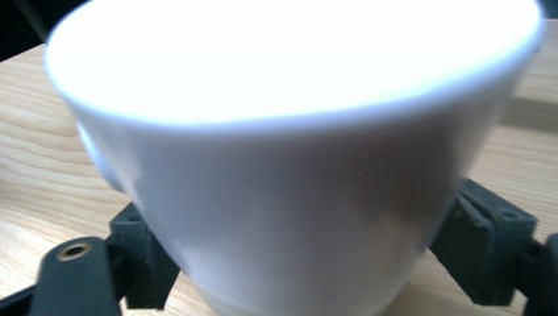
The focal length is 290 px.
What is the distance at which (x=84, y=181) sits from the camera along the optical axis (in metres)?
0.165

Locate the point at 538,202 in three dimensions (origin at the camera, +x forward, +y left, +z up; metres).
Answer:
(0.143, -0.131, -0.022)

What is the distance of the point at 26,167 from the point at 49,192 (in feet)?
0.105

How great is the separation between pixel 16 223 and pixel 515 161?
273 mm

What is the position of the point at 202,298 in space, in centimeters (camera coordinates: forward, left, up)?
(11.8, 3.2, -5.8)

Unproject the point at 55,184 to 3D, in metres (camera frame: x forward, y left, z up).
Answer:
(0.164, 0.128, -0.016)

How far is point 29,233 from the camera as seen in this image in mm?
143

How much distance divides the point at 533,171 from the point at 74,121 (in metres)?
0.293

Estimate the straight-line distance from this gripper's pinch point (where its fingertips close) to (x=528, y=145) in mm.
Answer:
152

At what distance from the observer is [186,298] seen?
0.389 ft

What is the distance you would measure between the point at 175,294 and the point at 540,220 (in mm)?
171

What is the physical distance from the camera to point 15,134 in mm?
197

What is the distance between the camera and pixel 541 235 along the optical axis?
12.9 cm

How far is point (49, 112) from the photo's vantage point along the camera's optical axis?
0.214 metres

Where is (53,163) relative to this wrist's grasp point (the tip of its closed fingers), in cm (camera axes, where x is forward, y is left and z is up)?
(6.3, 14.8, 0.3)

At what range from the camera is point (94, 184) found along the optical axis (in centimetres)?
16.2

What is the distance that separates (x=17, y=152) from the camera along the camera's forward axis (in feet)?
0.606

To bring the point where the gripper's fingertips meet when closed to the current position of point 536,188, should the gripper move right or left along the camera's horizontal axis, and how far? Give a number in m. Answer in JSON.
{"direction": "right", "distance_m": 0.126}

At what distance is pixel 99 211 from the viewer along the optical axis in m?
0.150

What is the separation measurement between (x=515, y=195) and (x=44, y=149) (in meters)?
0.279

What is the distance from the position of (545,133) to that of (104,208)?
0.262 meters
